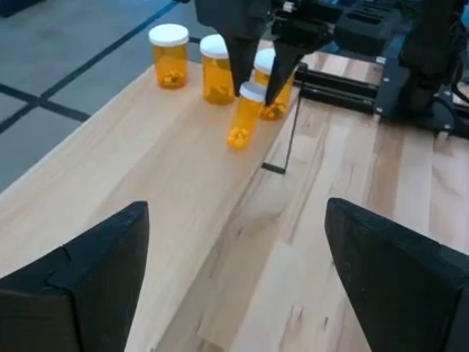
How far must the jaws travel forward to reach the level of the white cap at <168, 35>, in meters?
0.338
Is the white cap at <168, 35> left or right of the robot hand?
left
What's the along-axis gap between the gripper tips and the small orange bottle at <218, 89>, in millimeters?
318
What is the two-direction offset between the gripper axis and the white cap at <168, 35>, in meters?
0.051 to the left / 0.040 up
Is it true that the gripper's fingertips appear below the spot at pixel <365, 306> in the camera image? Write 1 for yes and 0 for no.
0
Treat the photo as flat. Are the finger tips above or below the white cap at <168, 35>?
below
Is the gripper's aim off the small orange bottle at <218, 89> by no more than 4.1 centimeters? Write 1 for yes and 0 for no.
1
